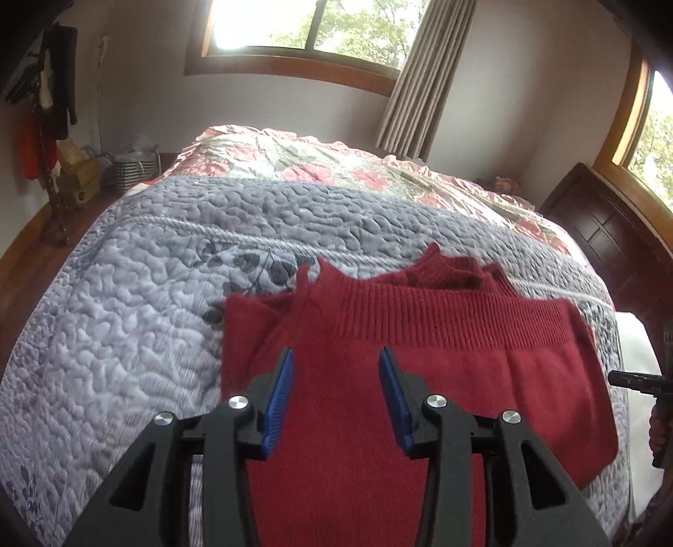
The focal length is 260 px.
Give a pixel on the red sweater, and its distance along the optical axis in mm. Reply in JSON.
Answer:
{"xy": [462, 375], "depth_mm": 208}

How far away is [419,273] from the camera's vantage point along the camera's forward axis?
0.904 ft

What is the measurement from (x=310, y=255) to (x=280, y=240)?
3.9 cm

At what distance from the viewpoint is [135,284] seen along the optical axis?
20.8 centimetres

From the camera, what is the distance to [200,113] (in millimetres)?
1309

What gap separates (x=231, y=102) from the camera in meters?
1.29

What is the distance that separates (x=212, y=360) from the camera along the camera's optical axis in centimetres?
18.5

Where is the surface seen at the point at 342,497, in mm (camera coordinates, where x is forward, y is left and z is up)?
(130, -4, -140)

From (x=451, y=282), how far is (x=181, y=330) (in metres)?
0.28

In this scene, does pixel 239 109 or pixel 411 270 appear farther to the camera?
pixel 239 109

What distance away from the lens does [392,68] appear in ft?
3.88

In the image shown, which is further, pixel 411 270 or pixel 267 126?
pixel 267 126

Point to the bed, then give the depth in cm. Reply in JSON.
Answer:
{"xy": [126, 316], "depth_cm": 18.6}

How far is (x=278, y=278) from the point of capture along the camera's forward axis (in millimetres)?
258

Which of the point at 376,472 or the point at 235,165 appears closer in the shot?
the point at 376,472

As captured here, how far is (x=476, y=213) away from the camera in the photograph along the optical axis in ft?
3.16

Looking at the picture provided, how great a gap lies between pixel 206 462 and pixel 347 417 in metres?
0.14

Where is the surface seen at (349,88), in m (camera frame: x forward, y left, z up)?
(1.280, -0.084, 1.250)

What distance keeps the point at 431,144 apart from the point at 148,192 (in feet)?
5.30
